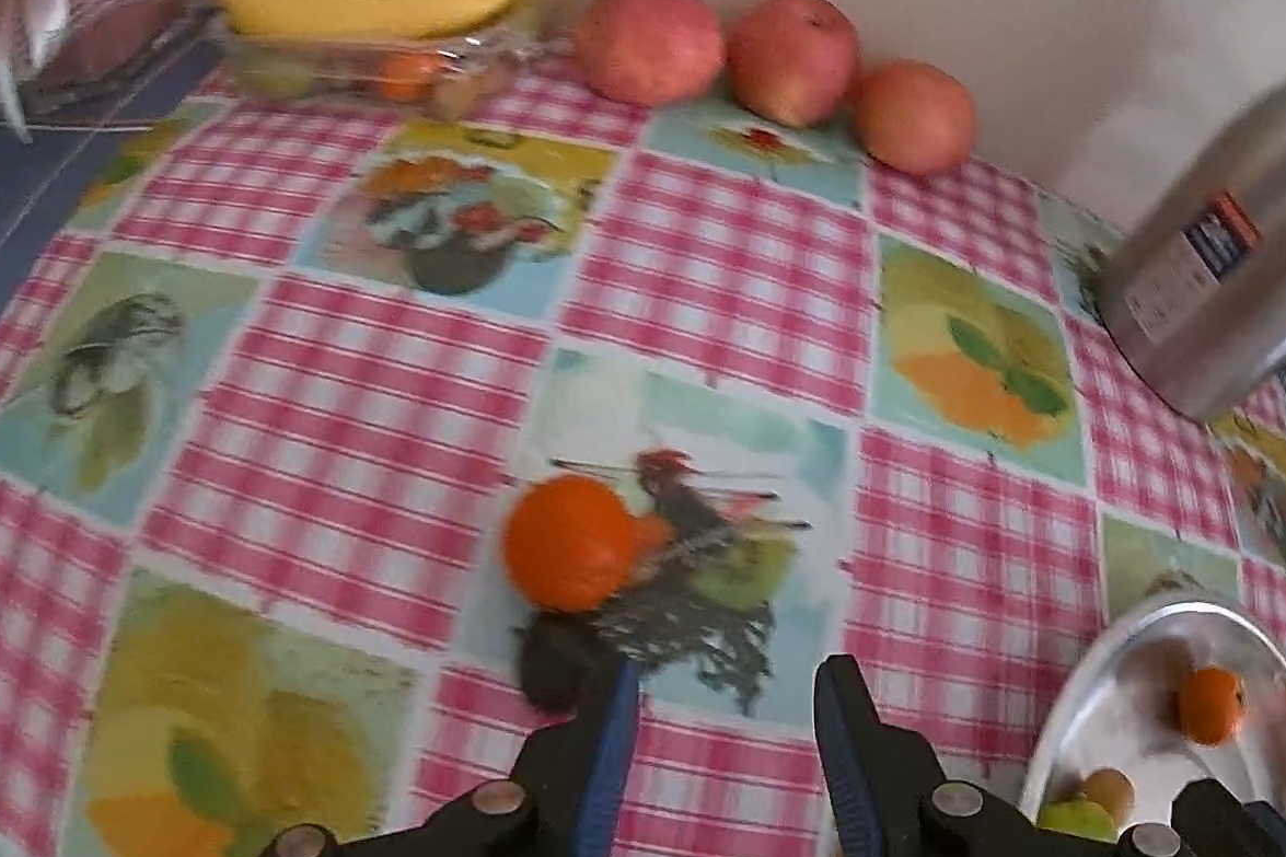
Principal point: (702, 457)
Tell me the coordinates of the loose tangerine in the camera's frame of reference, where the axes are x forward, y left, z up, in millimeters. 176, 40, -13
